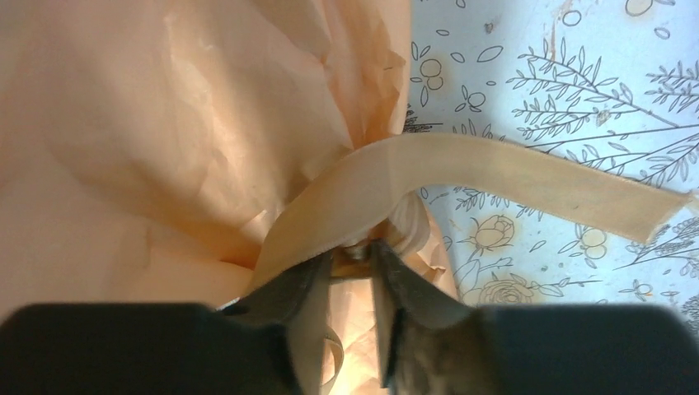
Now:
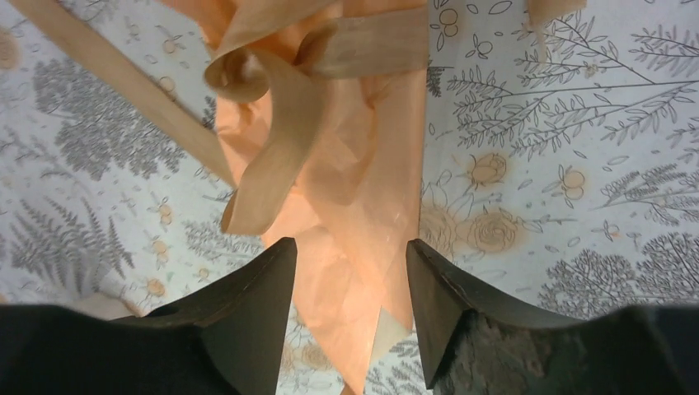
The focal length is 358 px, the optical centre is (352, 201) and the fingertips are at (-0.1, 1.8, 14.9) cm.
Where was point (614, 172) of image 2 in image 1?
[640, 226]
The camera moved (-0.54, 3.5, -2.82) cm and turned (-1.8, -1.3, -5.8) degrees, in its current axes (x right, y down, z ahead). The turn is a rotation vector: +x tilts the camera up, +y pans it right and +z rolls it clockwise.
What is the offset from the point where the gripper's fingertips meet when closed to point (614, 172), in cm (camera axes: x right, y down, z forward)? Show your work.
Match in image 1: (640, 226)
Lens distortion: small
Corrected for the turn = (640, 226) rotated by (1.8, 1.3, 5.8) degrees = (649, 245)
Shift in y = 245 - 172 = 73 px
Pixels from centre = 245 - 201 = 44 px
Depth = (focal length * move down - pixels from centre * move ahead) / shift = (358 * 3.5 - 44 * (-2.82)) / 73 = (1253 - (-124.08)) / 73 = 1377.08 / 73 = 18.9 cm
Right of the camera ≈ 14.0 cm
Down from the camera ≈ -1.6 cm
From the fingertips = (right, down, depth) - fingertips = (14.0, -1.6, 18.9) - (-0.1, 1.8, 14.9) = (14.1, -3.4, 4.0) cm
Between the fingers? no
